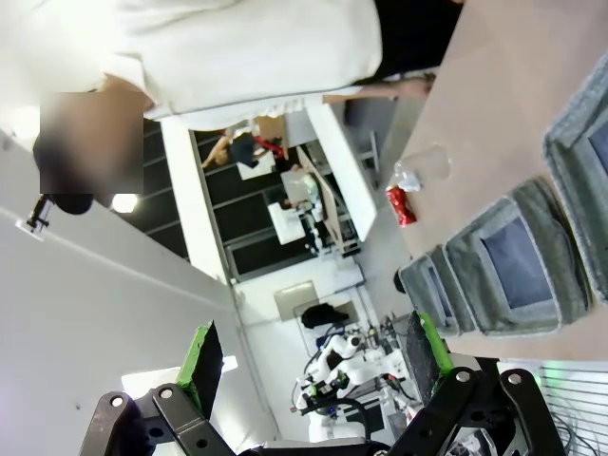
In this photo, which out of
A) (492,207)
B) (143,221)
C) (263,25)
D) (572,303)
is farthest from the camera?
(143,221)

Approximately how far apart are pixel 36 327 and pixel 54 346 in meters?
0.163

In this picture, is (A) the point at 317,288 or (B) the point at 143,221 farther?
(A) the point at 317,288

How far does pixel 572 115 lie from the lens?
274 millimetres

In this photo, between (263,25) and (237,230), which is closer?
(263,25)

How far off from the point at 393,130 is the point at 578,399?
2.851 metres

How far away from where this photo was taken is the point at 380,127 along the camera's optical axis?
11.095ft

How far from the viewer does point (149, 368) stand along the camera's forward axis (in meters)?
2.461

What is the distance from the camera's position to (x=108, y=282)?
235.2cm

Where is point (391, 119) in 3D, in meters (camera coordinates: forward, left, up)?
(3.013, -0.840, 1.065)

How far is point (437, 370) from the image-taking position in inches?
4.06

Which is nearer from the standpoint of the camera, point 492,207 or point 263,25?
point 492,207

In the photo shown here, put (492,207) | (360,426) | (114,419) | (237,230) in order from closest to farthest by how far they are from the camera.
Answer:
(114,419)
(492,207)
(360,426)
(237,230)

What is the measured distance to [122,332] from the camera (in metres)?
2.294

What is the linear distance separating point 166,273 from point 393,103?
2802 millimetres

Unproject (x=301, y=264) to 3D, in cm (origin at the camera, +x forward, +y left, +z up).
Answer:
(567.3, -2.1, -47.7)

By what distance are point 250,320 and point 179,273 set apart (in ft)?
6.503

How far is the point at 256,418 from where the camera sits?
4.378 meters

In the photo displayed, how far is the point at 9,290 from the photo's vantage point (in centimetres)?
131.8

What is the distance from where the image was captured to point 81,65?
9.672 ft

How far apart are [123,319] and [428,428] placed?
275.9 cm

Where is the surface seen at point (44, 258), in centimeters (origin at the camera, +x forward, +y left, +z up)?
(168.4, 153.1, -14.1)

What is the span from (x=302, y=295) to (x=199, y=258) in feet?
5.661
